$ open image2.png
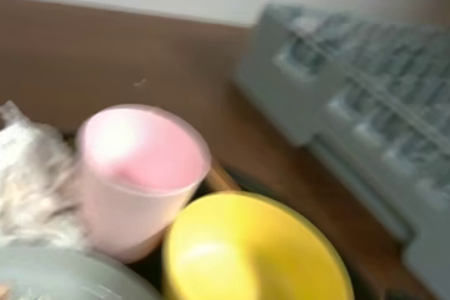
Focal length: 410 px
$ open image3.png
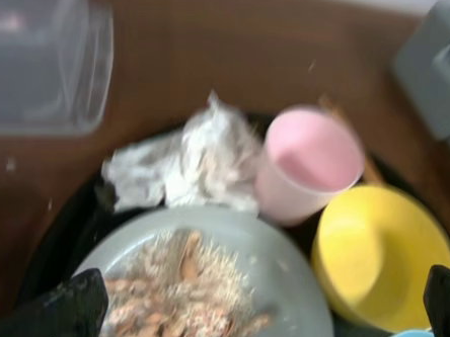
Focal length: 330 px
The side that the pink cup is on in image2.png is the left.
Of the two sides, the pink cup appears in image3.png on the right.
